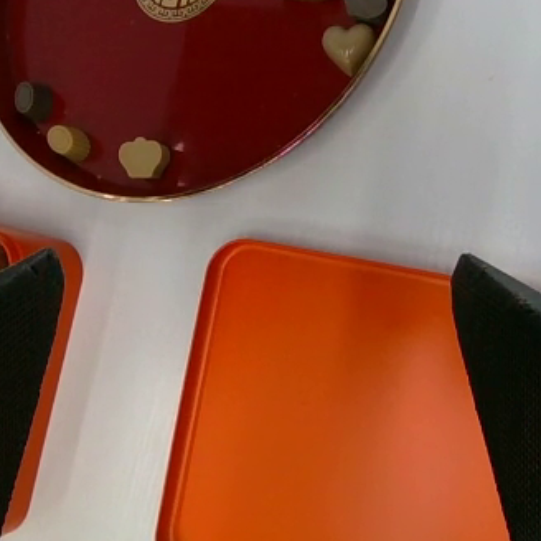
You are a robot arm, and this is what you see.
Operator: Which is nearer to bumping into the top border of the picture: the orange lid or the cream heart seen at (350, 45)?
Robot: the cream heart
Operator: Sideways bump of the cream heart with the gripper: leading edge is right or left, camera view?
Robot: right
